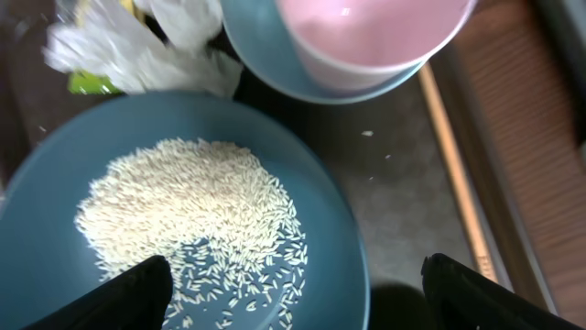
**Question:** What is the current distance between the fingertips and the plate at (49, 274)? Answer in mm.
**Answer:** Measured from the fingertips, the plate at (49, 274) is 174 mm away.

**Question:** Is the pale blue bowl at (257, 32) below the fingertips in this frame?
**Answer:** No.

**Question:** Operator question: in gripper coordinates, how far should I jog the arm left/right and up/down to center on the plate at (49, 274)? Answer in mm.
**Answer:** The alignment correction needed for the plate at (49, 274) in the gripper's frame is 149 mm left and 66 mm down.

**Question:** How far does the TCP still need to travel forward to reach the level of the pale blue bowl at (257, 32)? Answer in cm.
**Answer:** The pale blue bowl at (257, 32) lies ahead of the gripper tips, along the gripper axis, by 10.3 cm.

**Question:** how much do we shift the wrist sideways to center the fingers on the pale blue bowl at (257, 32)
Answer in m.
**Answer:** The lateral offset of the pale blue bowl at (257, 32) from the gripper fingertips is 0.019 m left.

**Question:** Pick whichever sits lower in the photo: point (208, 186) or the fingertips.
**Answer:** In the photo, the fingertips appear lower than point (208, 186).

